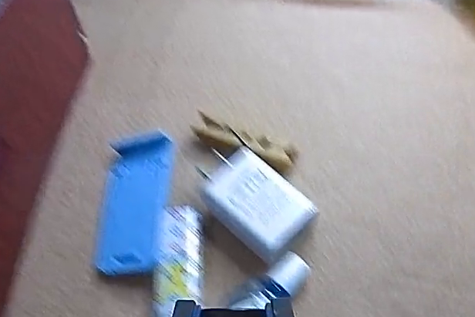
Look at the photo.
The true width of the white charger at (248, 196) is 5.1 centimetres.
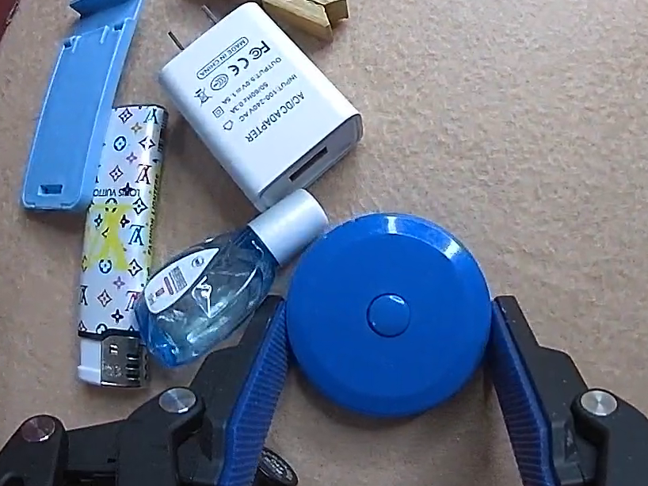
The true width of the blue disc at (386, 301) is 4.8 centimetres.
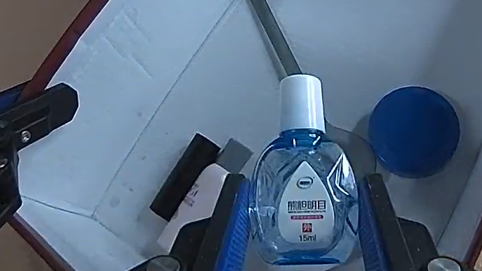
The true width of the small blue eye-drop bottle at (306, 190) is 2.7 centimetres.
